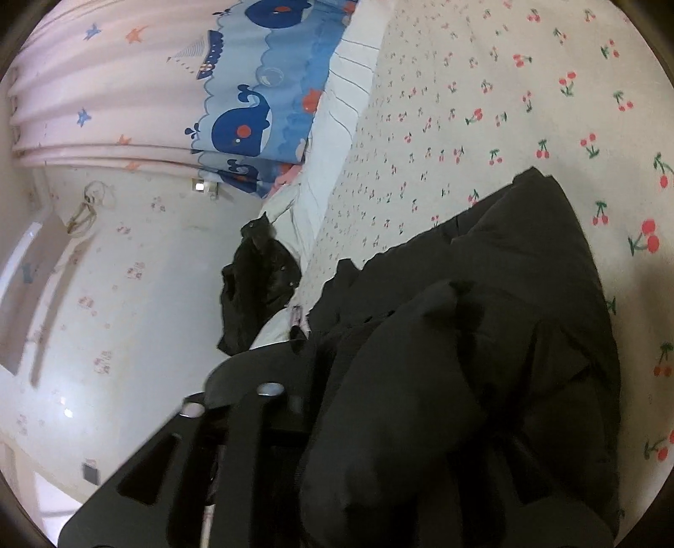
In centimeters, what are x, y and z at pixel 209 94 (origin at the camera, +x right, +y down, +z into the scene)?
(-45.5, -65.8, 68.6)

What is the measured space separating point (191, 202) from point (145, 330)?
747mm

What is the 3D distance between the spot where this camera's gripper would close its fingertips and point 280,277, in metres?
0.76

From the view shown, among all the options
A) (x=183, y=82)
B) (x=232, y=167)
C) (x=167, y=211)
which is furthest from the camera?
(x=167, y=211)

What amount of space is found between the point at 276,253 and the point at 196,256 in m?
0.70

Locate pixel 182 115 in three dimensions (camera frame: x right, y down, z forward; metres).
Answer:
(-0.588, -0.614, 0.722)

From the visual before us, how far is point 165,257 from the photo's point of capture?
1214 mm

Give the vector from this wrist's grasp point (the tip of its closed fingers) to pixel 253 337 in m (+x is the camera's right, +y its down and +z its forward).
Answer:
(-0.311, 0.196, 0.794)

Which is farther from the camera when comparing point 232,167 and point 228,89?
point 232,167

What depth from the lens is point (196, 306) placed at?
1.15 meters

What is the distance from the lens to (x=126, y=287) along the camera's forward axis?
3.396 feet

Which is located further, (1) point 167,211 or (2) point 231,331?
(1) point 167,211

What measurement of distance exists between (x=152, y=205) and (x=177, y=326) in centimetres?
83.2

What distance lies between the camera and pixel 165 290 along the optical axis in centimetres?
112.2

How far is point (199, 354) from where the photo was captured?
1.02 m

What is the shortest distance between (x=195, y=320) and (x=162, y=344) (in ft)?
0.68

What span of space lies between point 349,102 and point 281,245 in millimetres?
563

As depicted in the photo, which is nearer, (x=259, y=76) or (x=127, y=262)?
(x=259, y=76)

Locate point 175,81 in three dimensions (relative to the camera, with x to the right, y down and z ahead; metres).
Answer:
(-0.576, -0.697, 0.593)

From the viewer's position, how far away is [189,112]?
0.72 meters

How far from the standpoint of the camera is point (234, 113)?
30.30 inches

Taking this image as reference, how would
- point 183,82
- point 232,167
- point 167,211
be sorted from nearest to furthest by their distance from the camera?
point 183,82, point 232,167, point 167,211

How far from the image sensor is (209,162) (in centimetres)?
93.1

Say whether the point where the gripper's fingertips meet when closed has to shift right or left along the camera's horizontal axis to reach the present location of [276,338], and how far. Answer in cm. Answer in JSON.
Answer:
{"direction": "left", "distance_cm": 18.7}

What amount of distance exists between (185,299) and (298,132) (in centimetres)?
94.4

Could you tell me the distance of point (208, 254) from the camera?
133.6 centimetres

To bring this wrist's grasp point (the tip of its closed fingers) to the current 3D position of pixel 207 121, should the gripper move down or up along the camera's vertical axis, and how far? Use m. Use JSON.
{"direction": "up", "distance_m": 0.626}
